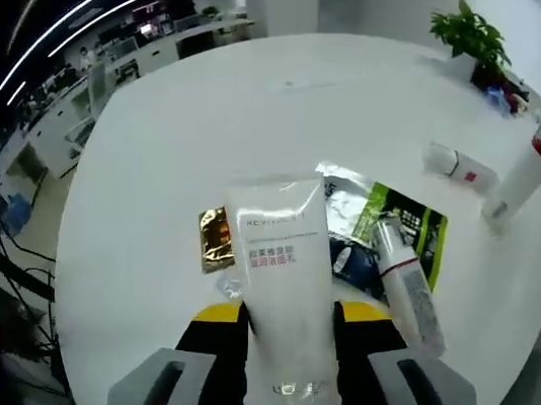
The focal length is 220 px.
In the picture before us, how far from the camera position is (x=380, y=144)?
252 mm

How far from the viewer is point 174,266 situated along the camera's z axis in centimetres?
18.1

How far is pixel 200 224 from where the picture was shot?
0.20 meters

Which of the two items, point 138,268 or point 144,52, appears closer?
point 138,268

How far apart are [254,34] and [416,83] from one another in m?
2.45

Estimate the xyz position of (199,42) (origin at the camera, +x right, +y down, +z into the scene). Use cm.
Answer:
(-104.1, -225.0, 226.3)

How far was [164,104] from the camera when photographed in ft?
1.29

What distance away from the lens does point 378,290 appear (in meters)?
0.15

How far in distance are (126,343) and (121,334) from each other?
0.036 ft

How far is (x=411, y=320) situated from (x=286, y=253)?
105 mm

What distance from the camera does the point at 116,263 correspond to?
7.32 inches

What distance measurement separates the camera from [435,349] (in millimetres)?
87

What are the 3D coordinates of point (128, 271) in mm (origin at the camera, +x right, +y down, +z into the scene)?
(-150, 70, 180)

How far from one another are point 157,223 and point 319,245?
0.617ft

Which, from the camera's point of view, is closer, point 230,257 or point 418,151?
point 230,257

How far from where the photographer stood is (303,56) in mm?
497

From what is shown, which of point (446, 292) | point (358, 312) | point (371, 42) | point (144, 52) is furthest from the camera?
point (144, 52)

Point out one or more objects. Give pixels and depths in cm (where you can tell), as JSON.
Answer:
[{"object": "gold sachet", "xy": [214, 240], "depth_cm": 19.2}, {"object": "pump bottle", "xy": [519, 176]}, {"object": "small white tube", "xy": [457, 167], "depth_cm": 19.3}, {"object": "potted plant", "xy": [468, 32]}, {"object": "dark sachet", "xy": [350, 263], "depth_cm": 16.2}, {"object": "clear bottle", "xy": [406, 280]}]
